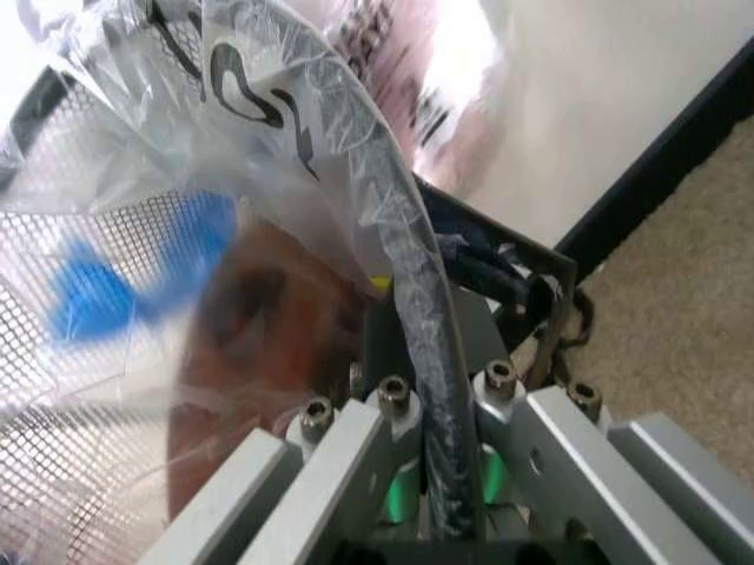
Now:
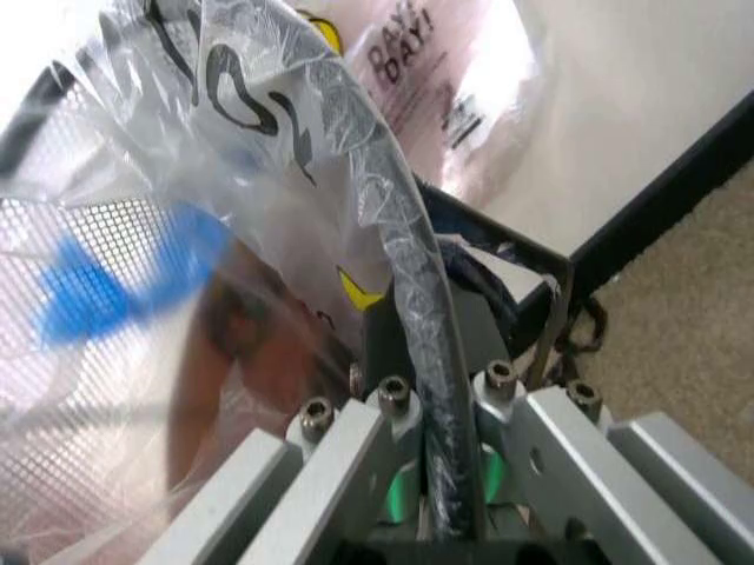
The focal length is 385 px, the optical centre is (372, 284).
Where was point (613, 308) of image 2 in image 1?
[599, 298]
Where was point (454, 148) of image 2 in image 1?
[423, 146]
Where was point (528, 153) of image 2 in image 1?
[502, 145]
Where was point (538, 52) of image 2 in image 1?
[501, 36]
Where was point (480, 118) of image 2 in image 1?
[446, 111]
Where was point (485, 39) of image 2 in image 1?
[446, 29]
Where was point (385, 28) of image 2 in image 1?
[344, 27]
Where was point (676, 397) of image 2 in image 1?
[667, 385]
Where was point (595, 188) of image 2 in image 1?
[574, 176]
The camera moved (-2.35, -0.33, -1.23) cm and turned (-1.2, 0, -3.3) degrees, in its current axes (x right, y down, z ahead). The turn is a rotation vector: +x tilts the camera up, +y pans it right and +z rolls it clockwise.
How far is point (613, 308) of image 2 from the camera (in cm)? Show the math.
Same point in image 1: (599, 298)
Lens distortion: small
Corrected for the turn = (599, 298) rotated by (1.2, 0, 3.3) degrees = (598, 303)
Parallax in x = 598 - 613 = -15 px
Pixels from centre = 598 - 372 = 226 px
Depth = (focal length · move right - pixels from centre · move ahead) / parallax = (385 · (-2.35) - 226 · (-1.23)) / (-15) = (-904.75 - (-277.98)) / (-15) = -626.77 / (-15) = 41.8 cm
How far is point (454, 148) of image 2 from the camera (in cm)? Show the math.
Same point in image 1: (423, 146)
Lens distortion: small, but non-square pixels can throw off triangulation
Depth ≈ 34.0 cm
